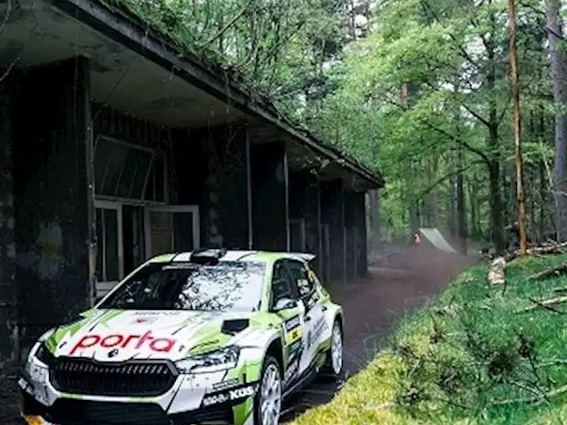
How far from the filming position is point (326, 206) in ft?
89.1

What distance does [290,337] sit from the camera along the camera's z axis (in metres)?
7.08

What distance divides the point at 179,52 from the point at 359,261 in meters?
21.1

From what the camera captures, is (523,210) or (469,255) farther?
(469,255)

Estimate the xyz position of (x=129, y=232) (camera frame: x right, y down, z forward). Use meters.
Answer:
(-2.99, 0.40, 14.13)

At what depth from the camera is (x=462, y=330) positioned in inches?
262

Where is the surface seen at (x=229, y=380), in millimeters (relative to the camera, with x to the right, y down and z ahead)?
(-423, 1328, 5663)

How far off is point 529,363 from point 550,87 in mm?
21758

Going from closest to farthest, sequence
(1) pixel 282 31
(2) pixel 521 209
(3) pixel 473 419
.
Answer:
(3) pixel 473 419, (1) pixel 282 31, (2) pixel 521 209

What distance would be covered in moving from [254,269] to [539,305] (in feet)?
9.15

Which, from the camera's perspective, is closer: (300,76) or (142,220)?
(142,220)

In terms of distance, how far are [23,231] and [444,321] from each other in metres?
5.85

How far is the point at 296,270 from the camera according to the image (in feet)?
28.2

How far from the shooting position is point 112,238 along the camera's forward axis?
13.4 metres

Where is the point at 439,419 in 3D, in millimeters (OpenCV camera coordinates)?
(843, 1117, 3888)

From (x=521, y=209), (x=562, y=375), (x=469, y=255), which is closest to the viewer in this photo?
(x=562, y=375)

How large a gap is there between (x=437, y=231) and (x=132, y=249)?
113 ft

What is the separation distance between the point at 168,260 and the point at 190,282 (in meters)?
0.59

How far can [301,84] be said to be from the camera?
25.4 meters

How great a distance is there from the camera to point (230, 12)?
1417 cm

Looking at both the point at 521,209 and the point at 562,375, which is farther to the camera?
the point at 521,209

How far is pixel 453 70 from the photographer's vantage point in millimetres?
25051

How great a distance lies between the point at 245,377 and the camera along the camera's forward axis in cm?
578
